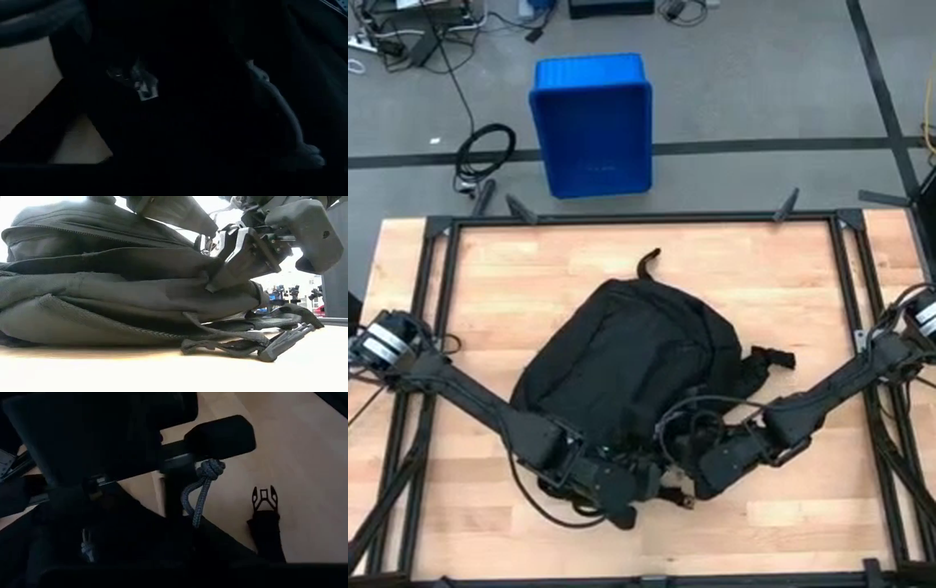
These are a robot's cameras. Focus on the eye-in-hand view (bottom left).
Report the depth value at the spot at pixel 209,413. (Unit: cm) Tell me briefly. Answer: In this image, the depth of the spot at pixel 209,413 is roughly 31.4cm.
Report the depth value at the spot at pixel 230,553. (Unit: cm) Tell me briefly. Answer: In this image, the depth of the spot at pixel 230,553 is roughly 6.2cm.
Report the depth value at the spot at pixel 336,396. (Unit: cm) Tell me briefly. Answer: In this image, the depth of the spot at pixel 336,396 is roughly 22.2cm.
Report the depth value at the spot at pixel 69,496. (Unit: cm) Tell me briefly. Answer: In this image, the depth of the spot at pixel 69,496 is roughly 13.1cm.
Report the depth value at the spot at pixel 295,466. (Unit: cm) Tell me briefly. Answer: In this image, the depth of the spot at pixel 295,466 is roughly 20.9cm.
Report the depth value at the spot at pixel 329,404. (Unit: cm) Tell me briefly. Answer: In this image, the depth of the spot at pixel 329,404 is roughly 22.1cm.
